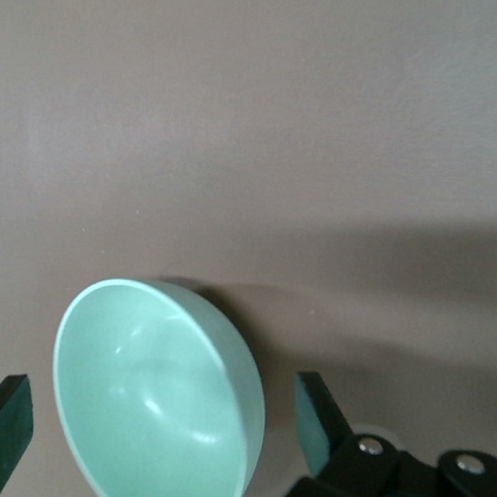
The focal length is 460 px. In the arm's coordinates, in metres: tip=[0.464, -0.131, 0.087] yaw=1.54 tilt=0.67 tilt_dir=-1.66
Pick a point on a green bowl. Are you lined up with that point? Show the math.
Green bowl: at (161, 401)
Going straight down, the gripper lands at: (283, 319)
Gap right in the image ~ -0.080 m
Gap up in the image ~ -0.066 m
Image right, in the arm's axes = (cos(yaw), sin(yaw)) = (cos(1.54), sin(1.54)) = (0.031, 1.000)
Image up, in the arm's axes = (-sin(yaw), cos(yaw)) = (-1.000, 0.031)
Move = gap right * image right + gap up * image up = -0.080 * (0.031, 1.000) + (-0.066) * (-1.000, 0.031) = (0.064, -0.082) m
Goal = tip + move = (0.464, -0.131) + (0.064, -0.082) = (0.528, -0.213) m
Length of the move = sqrt(0.064**2 + (-0.082)**2) = 0.104 m
Lined up (within 0.02 m)? 0.104 >= 0.02, so no
